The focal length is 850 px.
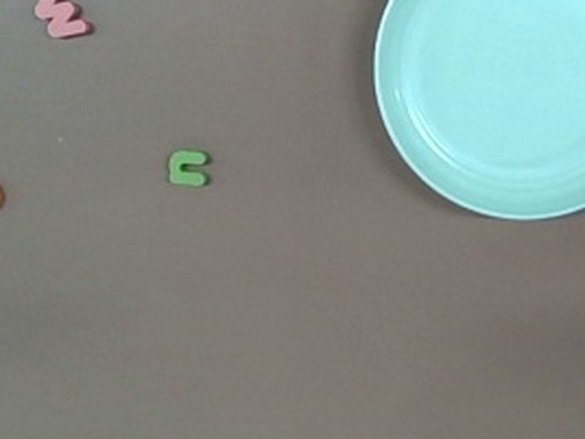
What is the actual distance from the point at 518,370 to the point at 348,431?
13.1 centimetres

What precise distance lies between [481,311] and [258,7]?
258 mm

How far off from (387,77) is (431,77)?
0.102ft

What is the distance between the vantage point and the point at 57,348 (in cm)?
63.6

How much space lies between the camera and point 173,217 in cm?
60.1

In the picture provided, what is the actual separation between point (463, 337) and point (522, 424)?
0.262 feet

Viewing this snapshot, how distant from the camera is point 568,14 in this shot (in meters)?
0.53

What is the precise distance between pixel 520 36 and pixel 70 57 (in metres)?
0.30

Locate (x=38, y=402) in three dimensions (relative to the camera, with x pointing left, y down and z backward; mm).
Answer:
(181, 132, -648)

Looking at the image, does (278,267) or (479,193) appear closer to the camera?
(479,193)

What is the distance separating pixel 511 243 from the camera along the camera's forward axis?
572 millimetres

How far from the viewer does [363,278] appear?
59.3cm

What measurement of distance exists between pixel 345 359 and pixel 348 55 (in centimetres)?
21.4

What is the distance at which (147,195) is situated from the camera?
599 mm

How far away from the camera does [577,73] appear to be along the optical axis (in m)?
0.53

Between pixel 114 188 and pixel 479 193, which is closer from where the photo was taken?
pixel 479 193

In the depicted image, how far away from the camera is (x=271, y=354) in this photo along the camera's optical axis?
0.62 meters

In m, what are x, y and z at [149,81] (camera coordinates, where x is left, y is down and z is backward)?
(0.094, -0.093, -0.579)

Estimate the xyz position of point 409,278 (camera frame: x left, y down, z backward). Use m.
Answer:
(-0.082, 0.041, -0.589)

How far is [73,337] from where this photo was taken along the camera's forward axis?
24.88 inches

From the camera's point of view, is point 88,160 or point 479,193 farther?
point 88,160
